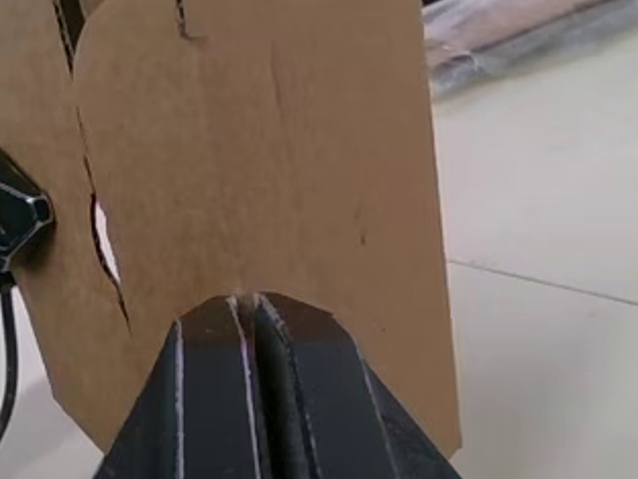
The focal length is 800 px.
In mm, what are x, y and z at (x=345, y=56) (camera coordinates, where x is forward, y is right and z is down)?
(136, 4, -30)

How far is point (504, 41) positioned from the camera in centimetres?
65.7

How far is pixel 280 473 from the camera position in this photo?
6.7cm

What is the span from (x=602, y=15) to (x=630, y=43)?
0.047 meters

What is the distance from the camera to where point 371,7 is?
144 mm

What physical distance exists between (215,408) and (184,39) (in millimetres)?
58

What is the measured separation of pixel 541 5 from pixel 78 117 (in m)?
0.612

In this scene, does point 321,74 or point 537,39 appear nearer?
point 321,74

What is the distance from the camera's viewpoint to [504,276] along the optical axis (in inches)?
16.98

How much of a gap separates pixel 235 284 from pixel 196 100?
0.026 meters

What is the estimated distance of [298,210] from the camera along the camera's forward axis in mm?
126

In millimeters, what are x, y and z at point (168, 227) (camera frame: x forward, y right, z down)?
(116, -22, -2)

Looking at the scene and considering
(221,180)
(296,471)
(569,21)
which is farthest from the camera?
(569,21)

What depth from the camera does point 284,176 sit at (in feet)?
0.403

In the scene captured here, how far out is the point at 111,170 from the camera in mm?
120

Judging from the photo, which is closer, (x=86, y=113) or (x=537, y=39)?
(x=86, y=113)

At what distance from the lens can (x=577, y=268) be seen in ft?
1.373

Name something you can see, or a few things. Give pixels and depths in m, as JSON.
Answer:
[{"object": "box", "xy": [249, 102], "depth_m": 0.116}]
